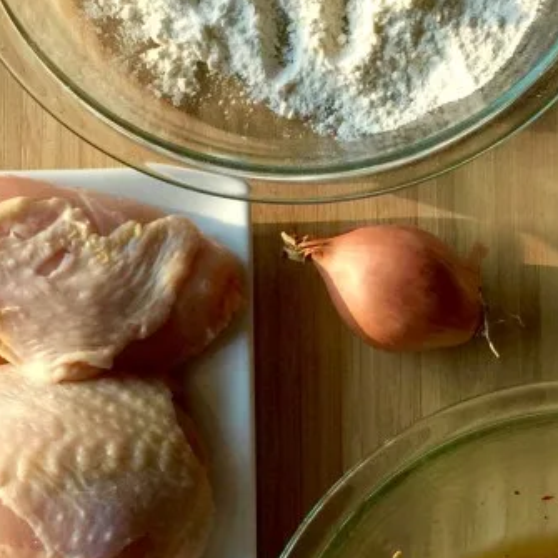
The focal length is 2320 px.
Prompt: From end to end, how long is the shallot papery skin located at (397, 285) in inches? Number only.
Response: 3.1

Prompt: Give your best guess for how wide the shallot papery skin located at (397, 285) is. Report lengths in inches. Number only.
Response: 1.8

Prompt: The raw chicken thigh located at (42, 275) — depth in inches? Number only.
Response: 32.2

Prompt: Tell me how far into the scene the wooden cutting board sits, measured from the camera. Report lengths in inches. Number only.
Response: 33.9

